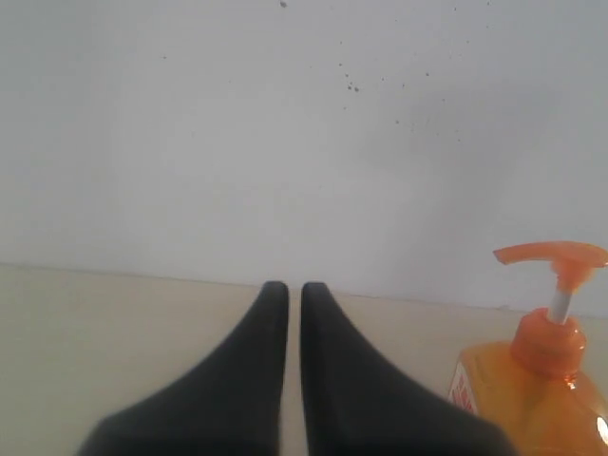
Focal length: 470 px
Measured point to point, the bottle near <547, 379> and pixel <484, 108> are 42.6 cm apart.
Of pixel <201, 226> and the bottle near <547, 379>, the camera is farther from pixel <201, 226>.
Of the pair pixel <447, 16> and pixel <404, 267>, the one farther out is pixel <404, 267>.
